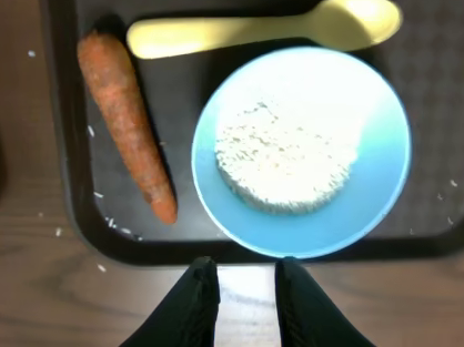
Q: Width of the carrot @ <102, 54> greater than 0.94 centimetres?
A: Yep
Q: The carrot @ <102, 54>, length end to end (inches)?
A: About 5 inches
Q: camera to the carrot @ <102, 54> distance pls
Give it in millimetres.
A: About 193 millimetres
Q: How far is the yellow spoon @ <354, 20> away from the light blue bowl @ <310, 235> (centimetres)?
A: About 13 centimetres
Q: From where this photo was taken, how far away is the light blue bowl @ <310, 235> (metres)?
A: About 0.22 metres
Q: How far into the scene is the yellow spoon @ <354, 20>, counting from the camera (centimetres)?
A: About 21 centimetres
